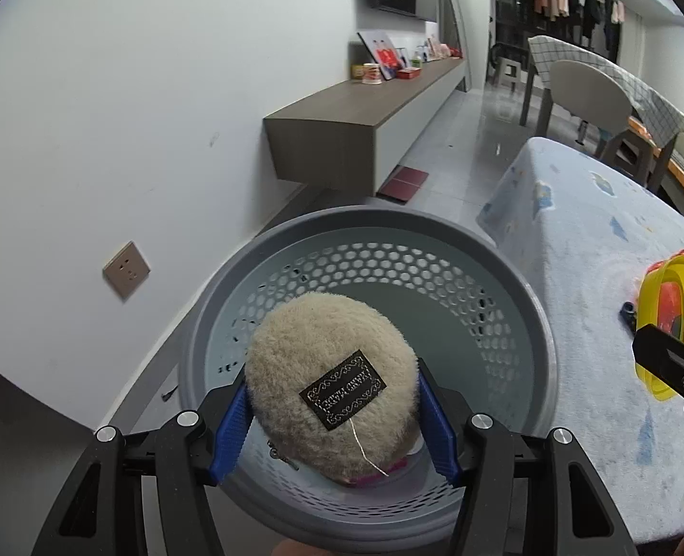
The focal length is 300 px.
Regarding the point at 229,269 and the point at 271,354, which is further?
the point at 229,269

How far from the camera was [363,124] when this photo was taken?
2.018 ft

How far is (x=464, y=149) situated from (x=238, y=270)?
5.036 ft

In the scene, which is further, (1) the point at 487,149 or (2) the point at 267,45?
(1) the point at 487,149

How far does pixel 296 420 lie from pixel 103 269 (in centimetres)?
55.7

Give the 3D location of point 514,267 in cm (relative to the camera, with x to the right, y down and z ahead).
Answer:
(13.9, -0.9, 20.7)

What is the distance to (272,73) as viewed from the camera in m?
0.656

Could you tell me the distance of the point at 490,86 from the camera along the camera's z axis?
2.844 metres

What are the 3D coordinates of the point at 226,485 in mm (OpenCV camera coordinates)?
(-60, 108, 117)

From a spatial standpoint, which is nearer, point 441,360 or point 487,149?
point 441,360

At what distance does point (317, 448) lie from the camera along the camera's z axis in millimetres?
83

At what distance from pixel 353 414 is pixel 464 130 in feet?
6.497

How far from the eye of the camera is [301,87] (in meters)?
0.785

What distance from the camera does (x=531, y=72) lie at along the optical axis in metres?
1.460

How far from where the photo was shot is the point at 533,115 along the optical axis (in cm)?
213.6

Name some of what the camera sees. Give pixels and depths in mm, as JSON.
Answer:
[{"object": "beige plush puff", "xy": [330, 389], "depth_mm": 87}, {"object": "grey perforated basket", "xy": [493, 274], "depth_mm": 222}, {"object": "floating wooden console", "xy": [364, 111], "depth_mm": 684}, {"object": "table", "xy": [575, 236], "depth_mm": 264}, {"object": "socket plate", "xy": [127, 269], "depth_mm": 471}]

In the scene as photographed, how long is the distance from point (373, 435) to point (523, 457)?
0.160ft

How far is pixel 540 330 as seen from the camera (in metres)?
0.171
